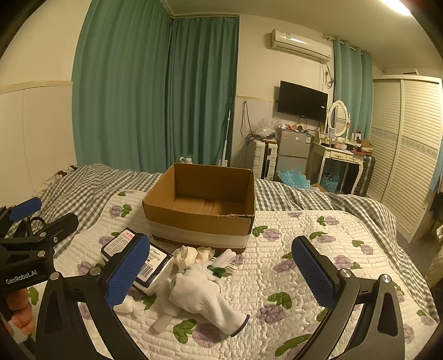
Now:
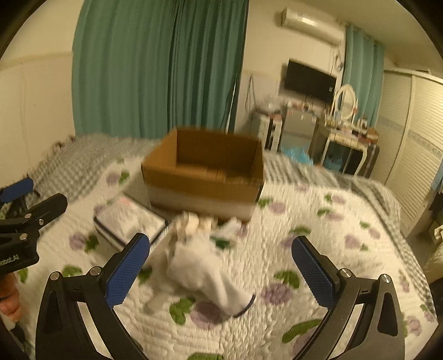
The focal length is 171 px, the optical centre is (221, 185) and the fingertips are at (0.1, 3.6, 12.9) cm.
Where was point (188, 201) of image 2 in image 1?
[187, 234]
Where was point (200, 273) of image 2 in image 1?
[199, 299]
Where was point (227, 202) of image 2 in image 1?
[222, 234]
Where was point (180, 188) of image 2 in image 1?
[179, 223]
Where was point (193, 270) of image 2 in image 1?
[192, 297]
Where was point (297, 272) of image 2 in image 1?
[290, 294]
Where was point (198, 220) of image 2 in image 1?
[196, 252]
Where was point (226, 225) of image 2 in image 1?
[222, 254]
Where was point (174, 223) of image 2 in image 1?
[175, 255]
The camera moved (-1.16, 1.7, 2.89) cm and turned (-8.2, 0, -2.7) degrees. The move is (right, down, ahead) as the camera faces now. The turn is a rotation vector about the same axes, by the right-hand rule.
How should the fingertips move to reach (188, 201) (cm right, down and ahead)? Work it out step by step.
Match in image 1: (187, 234)
Lens distortion: small
With the camera's turn undone = (187, 234) rotated by (8.2, 0, 2.7) degrees = (186, 207)
Disparity in y = 207 - 201 = 6 px, too small to triangulate
Depth ≈ 30.3 cm
Right of the camera = (x - centre x) * depth / focal length = (188 - 221) * 30.3 / 171 = -5.8 cm
Down from the camera = (y - centre y) * depth / focal length = (201 - 185) * 30.3 / 171 = 2.8 cm
Offset = (right, down, depth) - fingertips = (-5.8, 2.8, 30.3) - (0.1, 3.6, 12.9) = (-5.9, -0.8, 17.4) cm
Is that point where the fingertips would close? no
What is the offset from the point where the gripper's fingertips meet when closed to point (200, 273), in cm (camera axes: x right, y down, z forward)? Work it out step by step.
Match in image 1: (199, 299)
Lens distortion: too large to triangulate
Depth ≈ 18.5 cm
Right of the camera ≈ -2.5 cm
Down from the camera ≈ 10.5 cm
Offset = (right, down, depth) - fingertips = (-2.5, 10.5, 18.5) - (0.1, 3.6, 12.9) = (-2.6, 6.9, 5.6) cm
Is that point where the fingertips would close? no
